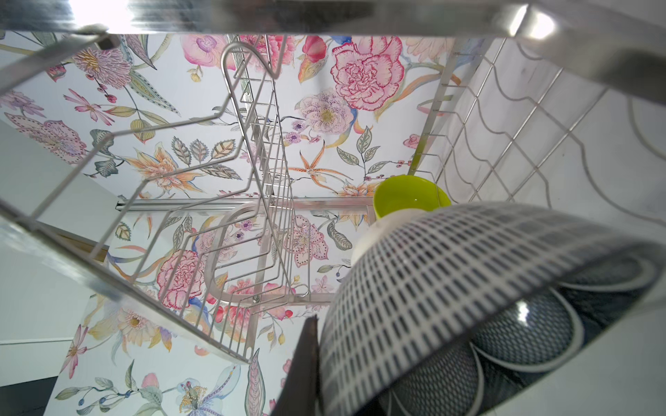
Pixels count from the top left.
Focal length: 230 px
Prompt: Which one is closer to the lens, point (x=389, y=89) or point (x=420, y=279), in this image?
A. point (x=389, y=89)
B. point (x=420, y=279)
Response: B. point (x=420, y=279)

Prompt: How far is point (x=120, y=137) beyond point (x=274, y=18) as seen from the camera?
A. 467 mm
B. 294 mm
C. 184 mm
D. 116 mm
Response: A. 467 mm

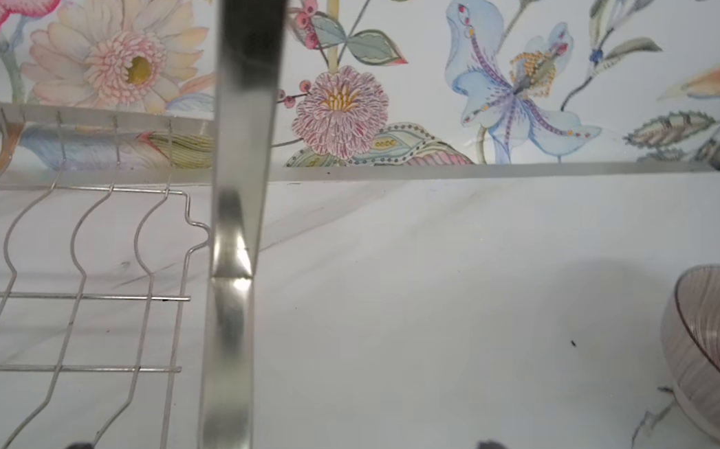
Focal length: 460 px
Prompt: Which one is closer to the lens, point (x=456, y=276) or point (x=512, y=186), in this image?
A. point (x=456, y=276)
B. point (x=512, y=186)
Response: A. point (x=456, y=276)

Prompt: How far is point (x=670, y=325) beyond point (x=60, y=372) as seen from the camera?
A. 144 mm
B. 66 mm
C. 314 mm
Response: B. 66 mm

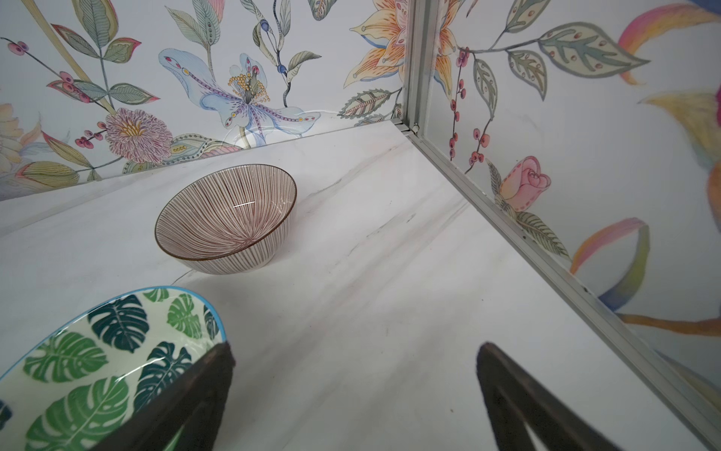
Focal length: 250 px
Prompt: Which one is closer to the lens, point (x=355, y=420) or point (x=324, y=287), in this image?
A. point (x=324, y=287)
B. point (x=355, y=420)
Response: B. point (x=355, y=420)

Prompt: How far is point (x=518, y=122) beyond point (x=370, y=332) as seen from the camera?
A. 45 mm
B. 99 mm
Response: B. 99 mm

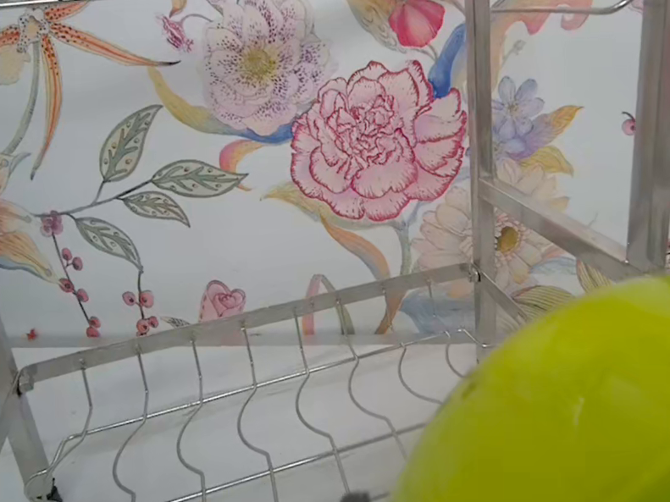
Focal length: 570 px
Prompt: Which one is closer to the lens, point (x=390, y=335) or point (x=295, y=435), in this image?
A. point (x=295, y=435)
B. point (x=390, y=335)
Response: A. point (x=295, y=435)

